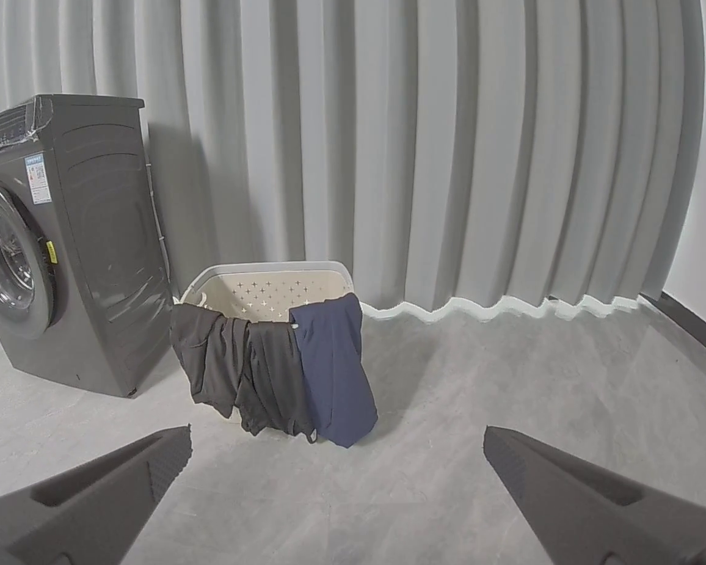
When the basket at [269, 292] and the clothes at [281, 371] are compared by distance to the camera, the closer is the clothes.
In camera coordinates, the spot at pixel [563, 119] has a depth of 92.3 cm.
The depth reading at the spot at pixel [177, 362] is 97.1 cm.
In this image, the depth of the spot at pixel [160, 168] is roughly 96.5 cm.
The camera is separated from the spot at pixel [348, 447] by 67.3 cm.
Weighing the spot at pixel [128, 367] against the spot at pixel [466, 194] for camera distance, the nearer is the spot at pixel [128, 367].
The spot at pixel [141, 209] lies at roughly 84.9 cm from the camera.
